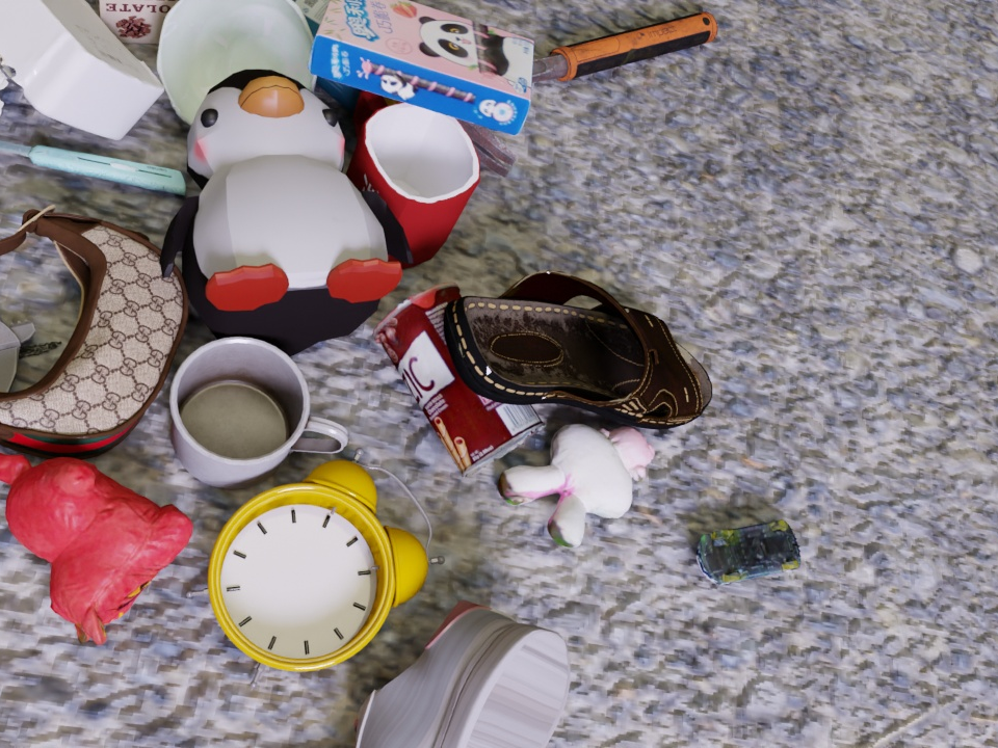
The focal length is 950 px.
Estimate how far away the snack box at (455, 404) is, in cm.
67.1
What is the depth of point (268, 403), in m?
0.58
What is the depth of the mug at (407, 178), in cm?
70.5
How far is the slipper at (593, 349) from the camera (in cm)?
67.1
